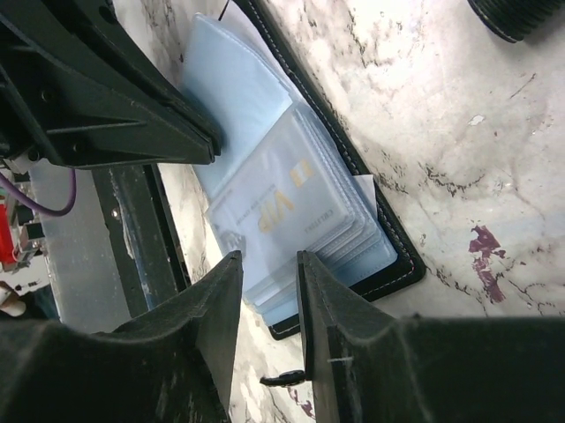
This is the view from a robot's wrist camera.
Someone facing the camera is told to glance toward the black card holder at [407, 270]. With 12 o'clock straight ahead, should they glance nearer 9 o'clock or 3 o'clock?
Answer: 9 o'clock
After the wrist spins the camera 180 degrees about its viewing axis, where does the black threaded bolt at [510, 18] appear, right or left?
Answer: left
